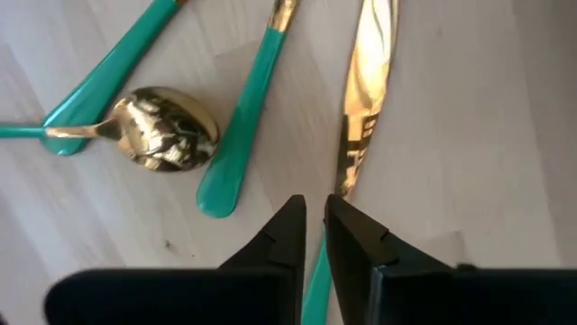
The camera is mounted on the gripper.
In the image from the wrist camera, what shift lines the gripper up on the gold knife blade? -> Adjust 28 mm to the right and 39 mm up.
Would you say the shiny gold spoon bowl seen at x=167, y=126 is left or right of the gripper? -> Left!
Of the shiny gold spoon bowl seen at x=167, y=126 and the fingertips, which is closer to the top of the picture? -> The shiny gold spoon bowl seen at x=167, y=126 is nearer the top of the picture than the fingertips.
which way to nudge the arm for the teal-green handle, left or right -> Confirmed: left.
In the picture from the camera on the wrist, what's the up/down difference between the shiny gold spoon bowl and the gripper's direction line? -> 23 mm up.
